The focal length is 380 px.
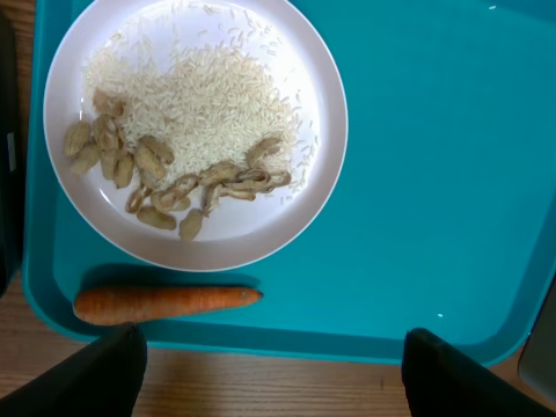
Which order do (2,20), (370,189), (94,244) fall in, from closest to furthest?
(2,20) < (94,244) < (370,189)

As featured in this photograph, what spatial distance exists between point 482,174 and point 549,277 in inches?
4.53

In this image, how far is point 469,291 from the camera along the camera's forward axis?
331 mm

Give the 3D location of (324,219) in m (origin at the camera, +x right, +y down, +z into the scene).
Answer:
(0.035, 0.008, 0.287)

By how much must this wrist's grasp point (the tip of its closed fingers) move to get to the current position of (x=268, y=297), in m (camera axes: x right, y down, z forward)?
(-0.006, 0.036, 0.201)

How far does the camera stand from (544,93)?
292mm

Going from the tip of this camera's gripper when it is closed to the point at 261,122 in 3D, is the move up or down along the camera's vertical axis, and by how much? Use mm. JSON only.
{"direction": "up", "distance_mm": 91}

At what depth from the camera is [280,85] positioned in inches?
9.84

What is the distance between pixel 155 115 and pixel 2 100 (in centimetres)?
8.5

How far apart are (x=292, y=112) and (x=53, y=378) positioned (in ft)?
0.718

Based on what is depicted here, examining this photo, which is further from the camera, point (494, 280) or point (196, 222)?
point (494, 280)

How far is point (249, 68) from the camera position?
0.242m

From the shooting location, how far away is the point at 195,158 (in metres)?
0.241

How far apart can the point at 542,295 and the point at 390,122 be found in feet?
0.694

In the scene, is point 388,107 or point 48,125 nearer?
point 48,125

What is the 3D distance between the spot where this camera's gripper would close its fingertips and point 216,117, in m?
0.175

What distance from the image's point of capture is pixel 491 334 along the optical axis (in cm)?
34.9

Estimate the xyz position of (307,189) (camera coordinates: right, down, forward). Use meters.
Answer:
(0.021, -0.014, 0.269)

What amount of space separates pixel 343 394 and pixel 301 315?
9.7 centimetres

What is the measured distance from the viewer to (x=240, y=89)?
0.242 m

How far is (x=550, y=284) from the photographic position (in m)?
0.350

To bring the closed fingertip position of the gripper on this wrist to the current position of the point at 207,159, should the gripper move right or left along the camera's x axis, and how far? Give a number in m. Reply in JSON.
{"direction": "left", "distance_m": 0.044}

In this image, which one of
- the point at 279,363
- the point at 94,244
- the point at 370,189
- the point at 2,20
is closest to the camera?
the point at 2,20

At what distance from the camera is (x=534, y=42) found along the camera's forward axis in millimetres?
279

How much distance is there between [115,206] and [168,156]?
53mm

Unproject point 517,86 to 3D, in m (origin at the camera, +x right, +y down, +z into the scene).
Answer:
(0.183, -0.093, 0.286)

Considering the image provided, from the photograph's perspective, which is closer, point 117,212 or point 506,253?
point 117,212
